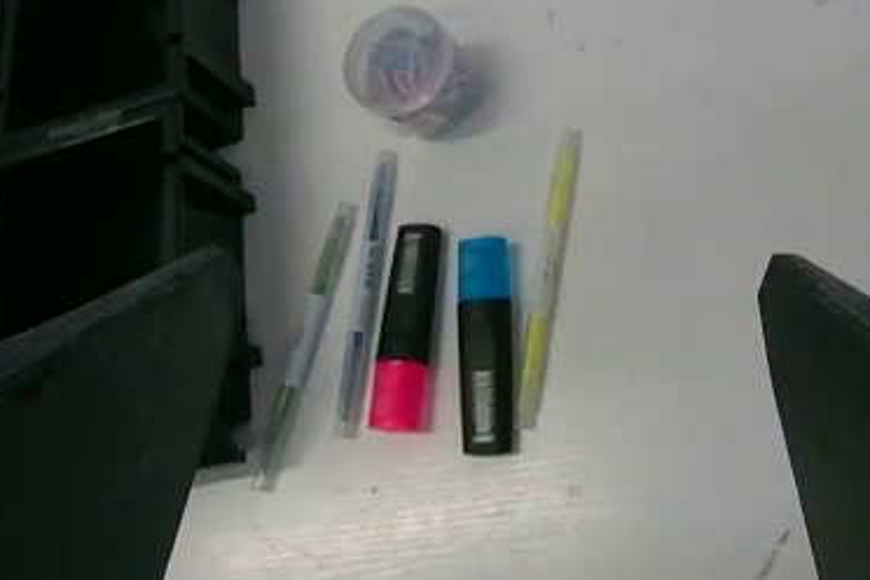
How far is it, along the gripper's heading, from the fingertips to the thin yellow pen @ (564, 176), in cm?
Answer:
21.8
How far is it, along the gripper's heading, from the fingertips to the pink highlighter @ (408, 328), in cm?
Answer:
14.7
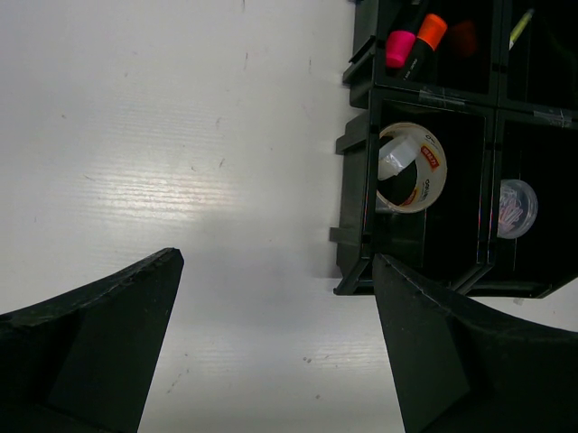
How far is it, along the gripper's heading, from the fingertips to the pink highlighter @ (406, 26), in cm?
Answer:
29.9
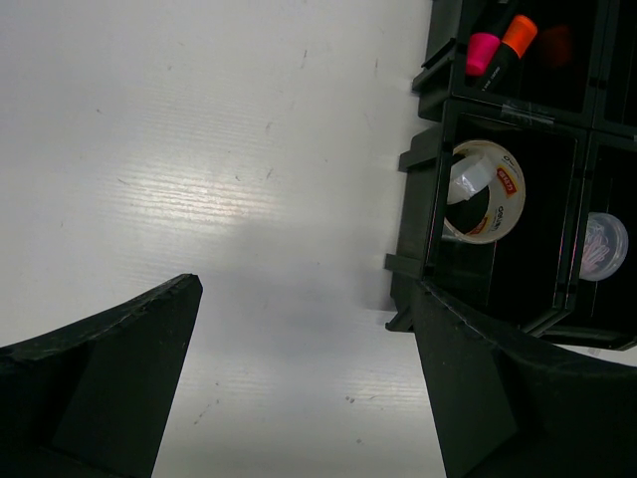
How far is it, along the gripper's heading, from the fingertips to the pink highlighter @ (496, 17), in cm?
Answer:
29.5
